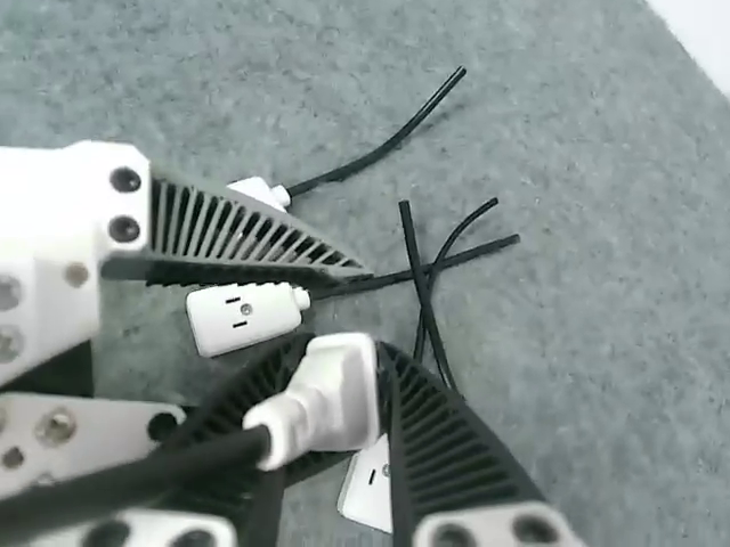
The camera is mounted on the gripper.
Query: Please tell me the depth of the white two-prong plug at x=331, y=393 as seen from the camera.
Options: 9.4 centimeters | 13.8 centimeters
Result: 9.4 centimeters
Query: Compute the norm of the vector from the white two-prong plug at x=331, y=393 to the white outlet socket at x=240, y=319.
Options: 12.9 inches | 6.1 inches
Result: 6.1 inches
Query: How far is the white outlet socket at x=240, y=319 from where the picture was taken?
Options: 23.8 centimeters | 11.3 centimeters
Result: 23.8 centimeters
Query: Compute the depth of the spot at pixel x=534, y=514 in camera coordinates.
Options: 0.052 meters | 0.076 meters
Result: 0.076 meters
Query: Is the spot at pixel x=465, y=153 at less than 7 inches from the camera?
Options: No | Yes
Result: No
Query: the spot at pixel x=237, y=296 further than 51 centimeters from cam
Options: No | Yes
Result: No
